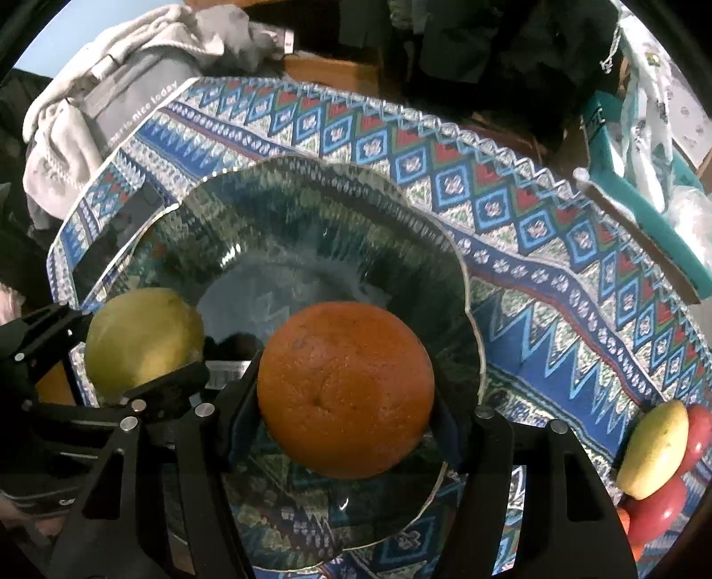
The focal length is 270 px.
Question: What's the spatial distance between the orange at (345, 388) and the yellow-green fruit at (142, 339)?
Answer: 11.1 cm

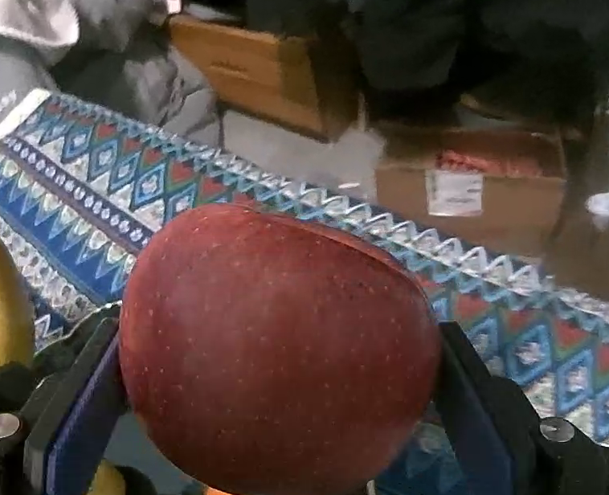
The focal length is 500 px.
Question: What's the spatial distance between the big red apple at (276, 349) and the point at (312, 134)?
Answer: 83.3 cm

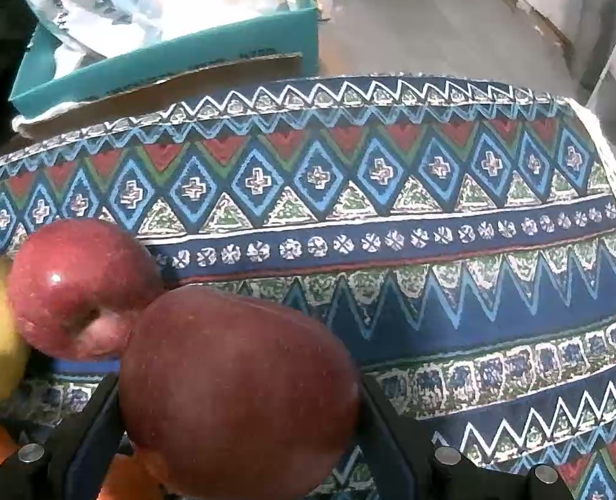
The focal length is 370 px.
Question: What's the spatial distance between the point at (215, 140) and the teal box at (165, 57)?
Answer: 19.4 cm

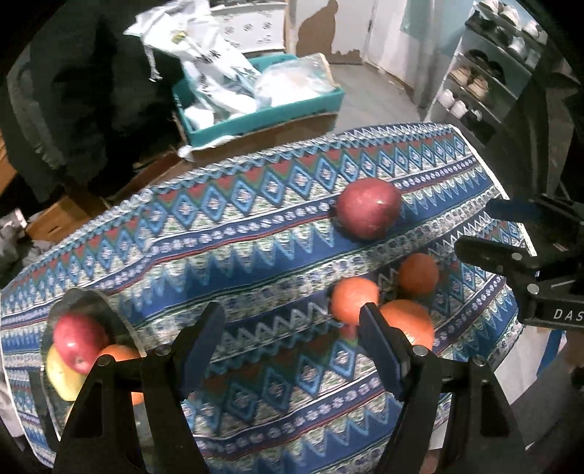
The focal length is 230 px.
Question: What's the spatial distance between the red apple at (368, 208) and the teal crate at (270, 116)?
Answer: 29.5 cm

